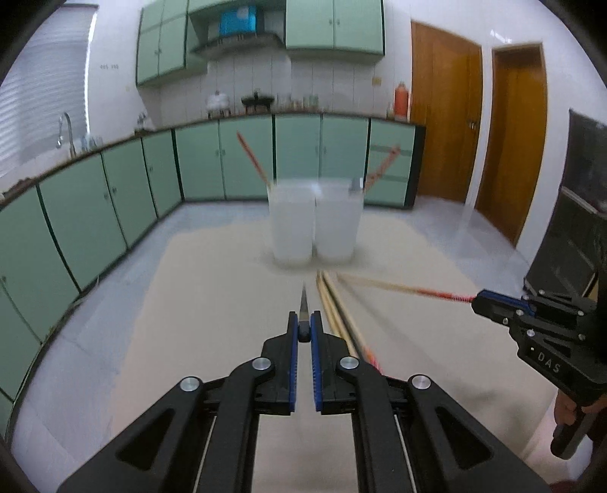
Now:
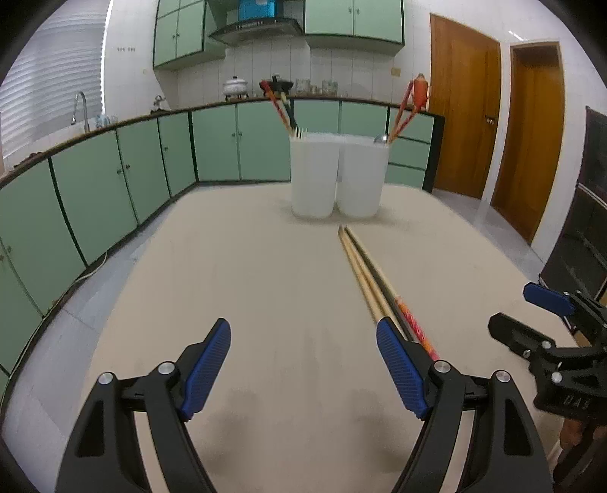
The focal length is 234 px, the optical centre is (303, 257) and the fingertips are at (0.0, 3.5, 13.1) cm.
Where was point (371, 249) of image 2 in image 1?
[344, 298]
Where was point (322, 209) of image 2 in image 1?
[300, 255]
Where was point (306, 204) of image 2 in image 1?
[285, 252]
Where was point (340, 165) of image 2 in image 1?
[316, 216]
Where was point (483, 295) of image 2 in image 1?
[449, 333]
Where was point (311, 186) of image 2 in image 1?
[289, 237]
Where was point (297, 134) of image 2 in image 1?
[274, 181]
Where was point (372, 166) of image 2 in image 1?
[347, 217]
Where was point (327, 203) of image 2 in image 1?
[305, 249]
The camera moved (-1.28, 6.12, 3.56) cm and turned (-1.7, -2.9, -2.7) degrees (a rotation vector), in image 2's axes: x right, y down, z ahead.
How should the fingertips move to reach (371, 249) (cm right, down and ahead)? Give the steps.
In image 1: (344, 298)
Lens distortion: small
Without the rotation = (344, 298) rotated by (1.7, 2.9, 2.7) degrees = (354, 293)
Disparity in y = 293 − 249 = 44 px
Pixels from centre = 293 − 257 = 36 px
Depth = (focal length × move down − pixels from centre × move ahead) / disparity = (234 × 6.12 − 36 × 3.56) / 44 = (1432.08 − 128.16) / 44 = 1303.92 / 44 = 29.6 cm
Right of the camera ≈ 8.8 cm
Down from the camera ≈ -1.1 cm
Offset = (right, down, depth) − fingertips = (8.8, -1.1, 29.6) − (0.0, 3.5, 13.1) = (8.8, -4.6, 16.5) cm
If I closed now, would that point be between the fingertips? no
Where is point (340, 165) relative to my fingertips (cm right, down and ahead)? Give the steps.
In image 1: (316, 216)
Lens distortion: too large to triangulate
Depth ≈ 31.3 cm
Right of the camera ≈ 5.4 cm
Down from the camera ≈ -13.2 cm
Offset = (right, down, depth) − fingertips = (5.4, -13.2, 31.3) − (0.0, 3.5, 13.1) = (5.4, -16.7, 18.2) cm
If I closed now, would that point be between the fingertips? no
